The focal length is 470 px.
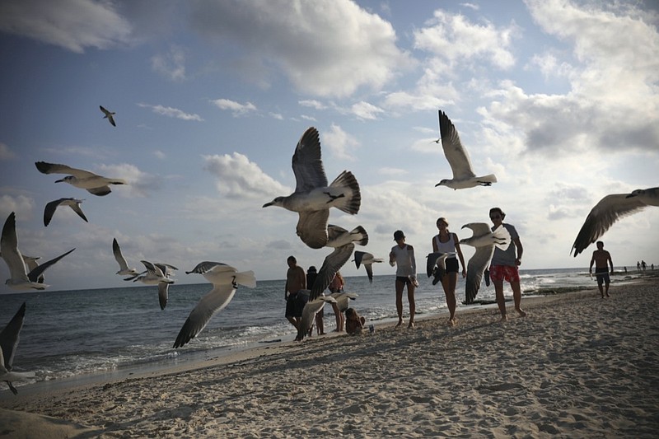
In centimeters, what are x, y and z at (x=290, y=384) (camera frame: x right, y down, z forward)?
(-51, 216, 614)

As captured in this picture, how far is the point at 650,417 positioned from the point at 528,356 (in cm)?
221

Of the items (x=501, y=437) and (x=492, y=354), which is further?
(x=492, y=354)

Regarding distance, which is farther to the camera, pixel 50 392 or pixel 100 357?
pixel 100 357

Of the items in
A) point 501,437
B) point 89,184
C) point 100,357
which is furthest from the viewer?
point 100,357

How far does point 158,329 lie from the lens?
58.9 ft

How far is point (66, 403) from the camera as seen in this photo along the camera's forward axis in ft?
21.7

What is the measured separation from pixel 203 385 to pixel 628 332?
6071 mm

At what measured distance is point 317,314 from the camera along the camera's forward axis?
11164 mm

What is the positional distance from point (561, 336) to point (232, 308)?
73.7ft

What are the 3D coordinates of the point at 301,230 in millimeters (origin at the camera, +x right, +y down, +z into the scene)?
(-442, 167, 7301)

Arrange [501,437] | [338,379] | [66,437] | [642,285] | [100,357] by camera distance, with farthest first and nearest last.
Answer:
[642,285] → [100,357] → [338,379] → [66,437] → [501,437]

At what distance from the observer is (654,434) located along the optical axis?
10.9 ft

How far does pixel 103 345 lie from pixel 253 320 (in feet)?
21.1

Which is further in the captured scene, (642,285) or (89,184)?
(642,285)

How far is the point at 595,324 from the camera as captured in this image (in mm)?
7496

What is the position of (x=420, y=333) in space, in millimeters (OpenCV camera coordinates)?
(1686, 2121, 8688)

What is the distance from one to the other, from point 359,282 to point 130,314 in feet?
151

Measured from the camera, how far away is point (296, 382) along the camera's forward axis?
6172 mm

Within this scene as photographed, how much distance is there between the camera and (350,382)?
5.79 metres

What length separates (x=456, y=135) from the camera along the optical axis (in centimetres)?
817

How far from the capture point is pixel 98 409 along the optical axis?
5.89 meters

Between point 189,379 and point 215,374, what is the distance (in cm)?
42
